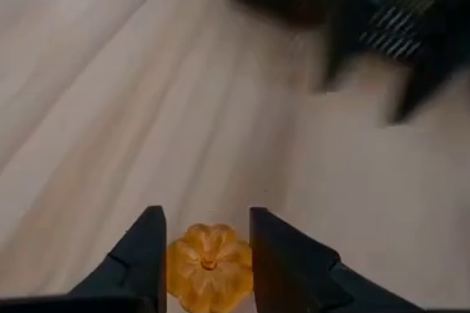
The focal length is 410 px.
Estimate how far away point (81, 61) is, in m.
0.267
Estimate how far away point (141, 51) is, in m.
0.288
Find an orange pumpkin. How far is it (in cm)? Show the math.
Location: (210, 273)
Opposite edges: (209, 225), (209, 312)
Apparent span = 312 - 225 = 87 px
True span ≈ 2.2 cm
Distance = focal length · true span / apparent span = 410 · 2.2 / 87 = 10.4 cm
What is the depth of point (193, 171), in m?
0.224
